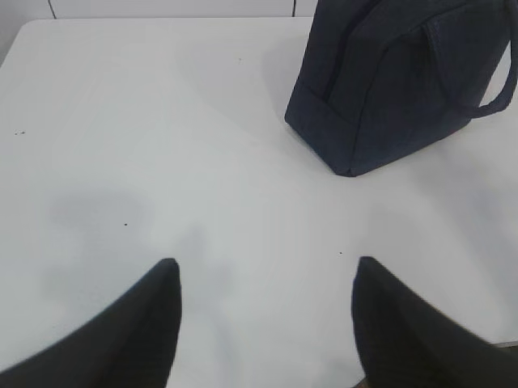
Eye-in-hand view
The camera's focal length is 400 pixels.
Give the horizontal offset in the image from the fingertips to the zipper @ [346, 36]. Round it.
right: 8 centimeters
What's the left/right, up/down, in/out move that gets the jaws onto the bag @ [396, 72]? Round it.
right: 12 centimeters, then up: 4 centimeters, then forward: 29 centimeters
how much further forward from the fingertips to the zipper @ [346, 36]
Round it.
30 centimeters
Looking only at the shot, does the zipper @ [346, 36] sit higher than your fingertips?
yes
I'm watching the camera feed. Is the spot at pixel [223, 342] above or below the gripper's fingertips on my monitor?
below
